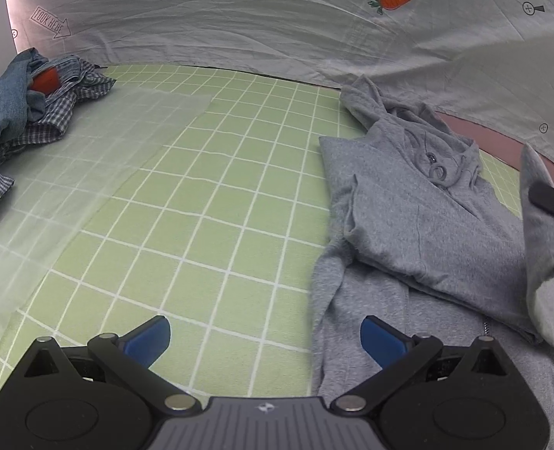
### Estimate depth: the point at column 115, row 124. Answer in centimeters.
34.2 cm.

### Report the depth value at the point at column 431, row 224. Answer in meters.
0.271 m.

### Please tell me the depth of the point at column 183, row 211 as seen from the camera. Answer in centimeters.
25.5 cm.

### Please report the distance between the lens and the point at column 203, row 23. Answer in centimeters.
45.4 cm.

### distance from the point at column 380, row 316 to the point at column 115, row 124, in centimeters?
39.3 cm.

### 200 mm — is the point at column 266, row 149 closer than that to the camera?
No.

